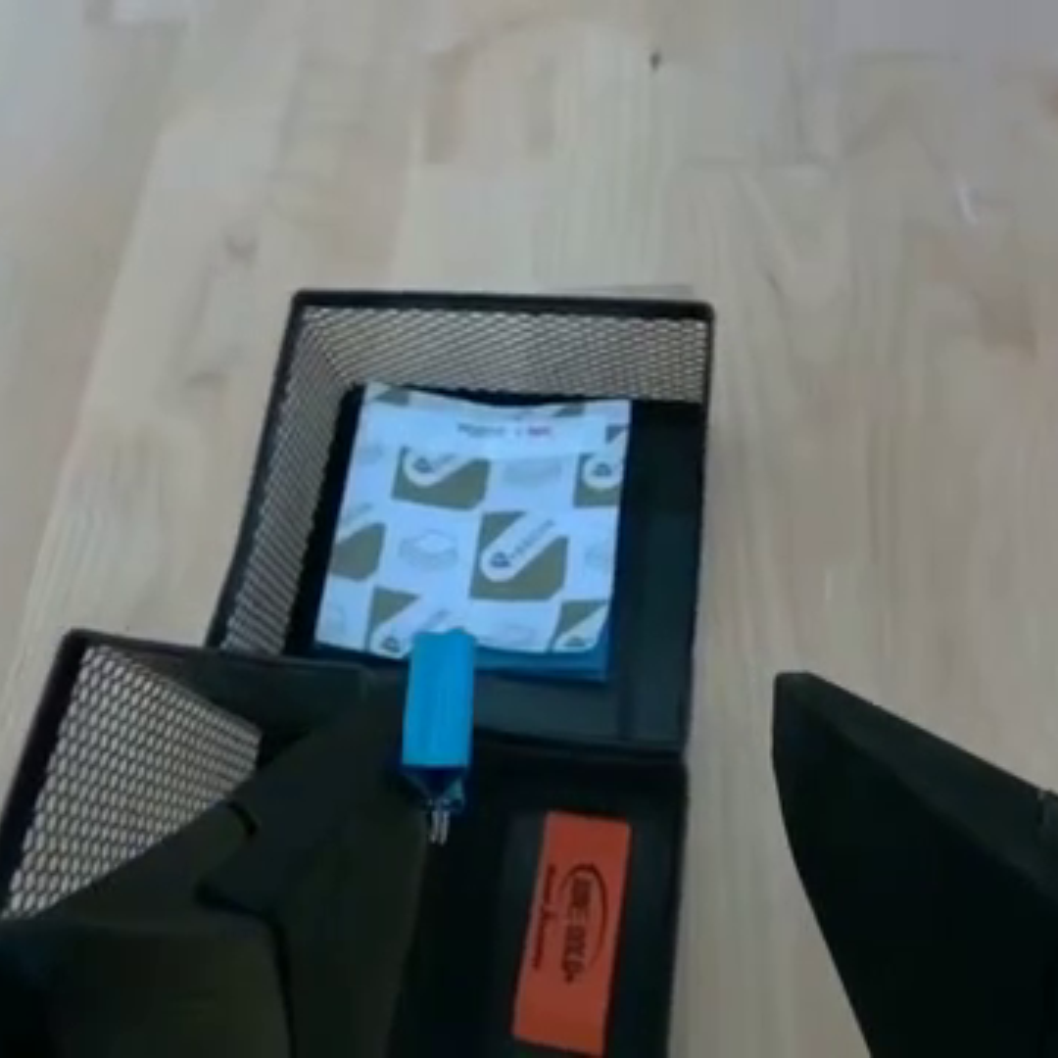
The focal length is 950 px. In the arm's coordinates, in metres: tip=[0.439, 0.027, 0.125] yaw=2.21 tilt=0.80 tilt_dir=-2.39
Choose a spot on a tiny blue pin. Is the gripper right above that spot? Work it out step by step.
Tiny blue pin: pixel (442, 665)
Where the gripper would land: (611, 844)
Gap right in the image ≈ -0.014 m
Gap up in the image ≈ -0.002 m
Image right, in the arm's axes = (cos(yaw), sin(yaw)) = (cos(2.21), sin(2.21)) = (-0.597, 0.803)
Image up, in the arm's axes = (-sin(yaw), cos(yaw)) = (-0.803, -0.597)
Move = gap right · image right + gap up · image up = -0.014 · (-0.597, 0.803) + (-0.002) · (-0.803, -0.597) = (0.010, -0.010) m
New position = tip + move = (0.439, 0.027) + (0.010, -0.010) = (0.449, 0.017) m
Distance to move = √(0.010² + (-0.010)²) = 0.014 m
Lined up (within 0.02 m)? 0.014 < 0.02, so yes
